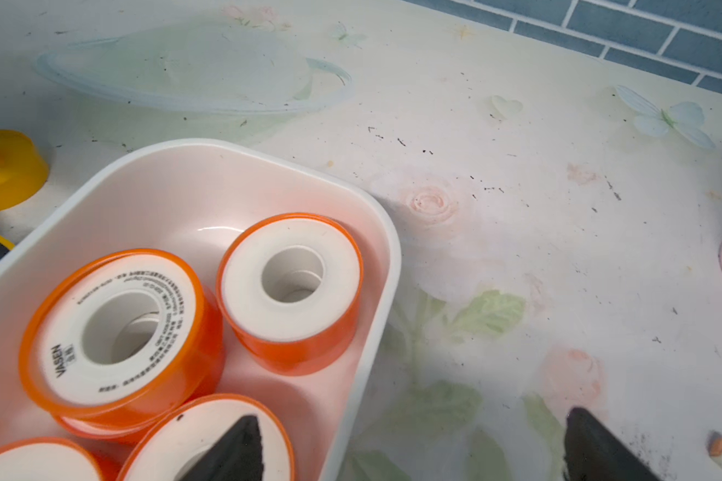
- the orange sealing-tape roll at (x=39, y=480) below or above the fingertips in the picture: Below
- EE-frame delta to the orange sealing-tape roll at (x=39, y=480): Left by 15.2 cm, down by 7.1 cm, forward by 2.7 cm
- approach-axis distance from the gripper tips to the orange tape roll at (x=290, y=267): 11.5 cm
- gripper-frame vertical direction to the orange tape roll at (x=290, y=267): Down
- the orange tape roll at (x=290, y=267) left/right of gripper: Left
